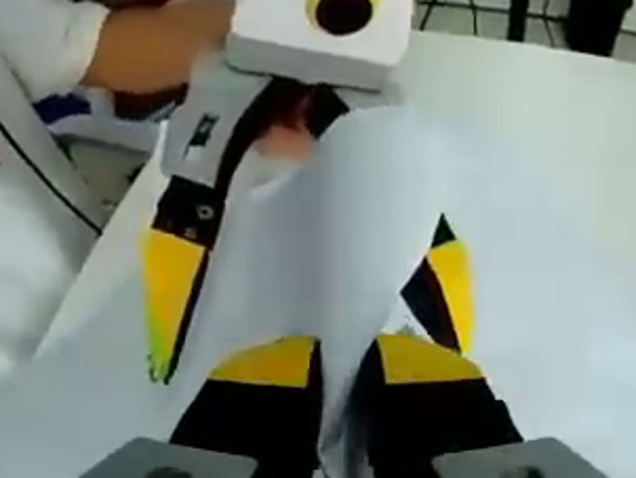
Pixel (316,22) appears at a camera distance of 15 cm.
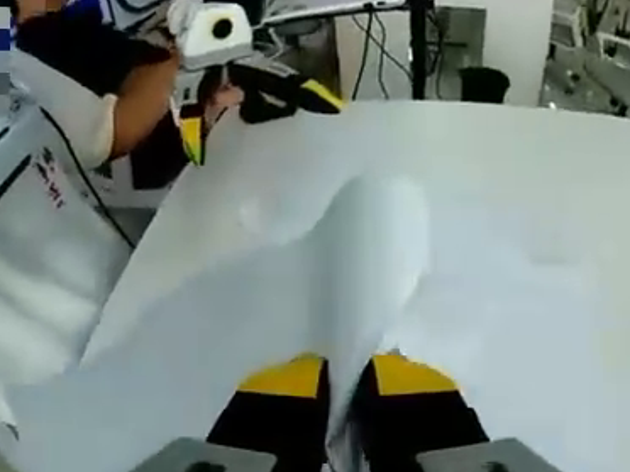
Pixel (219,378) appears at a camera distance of 28 cm.
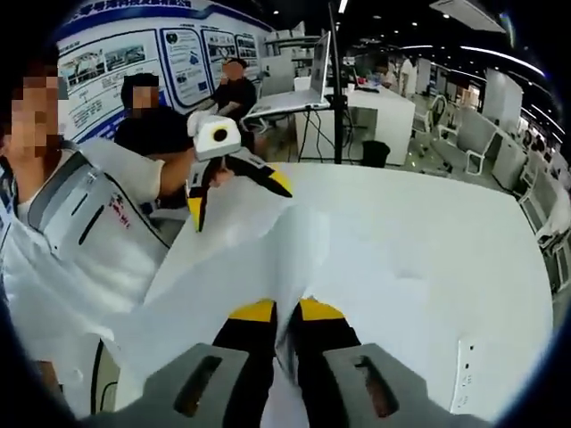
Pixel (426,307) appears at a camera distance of 21 cm.
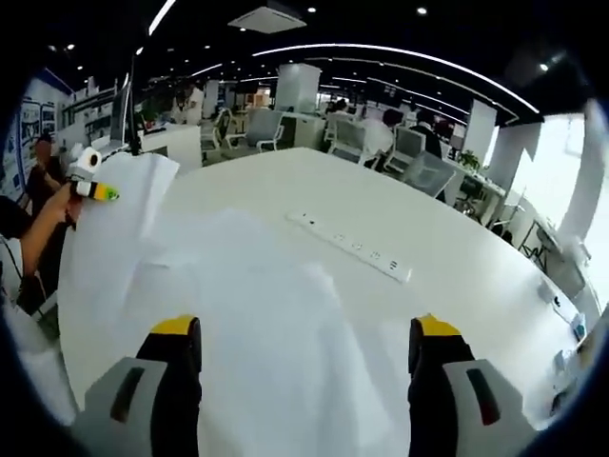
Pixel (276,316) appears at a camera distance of 26 cm.
